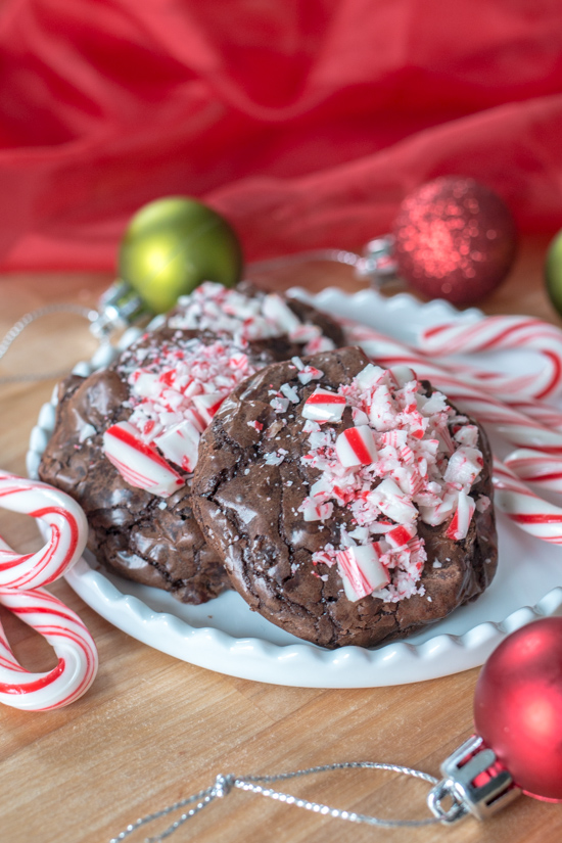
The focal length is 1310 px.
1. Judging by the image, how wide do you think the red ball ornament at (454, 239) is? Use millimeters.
about 40 millimetres
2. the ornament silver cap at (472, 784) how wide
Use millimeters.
about 15 millimetres
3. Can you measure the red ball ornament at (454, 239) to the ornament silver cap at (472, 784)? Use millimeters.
about 189 millimetres
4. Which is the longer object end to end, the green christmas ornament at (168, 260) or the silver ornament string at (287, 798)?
the silver ornament string
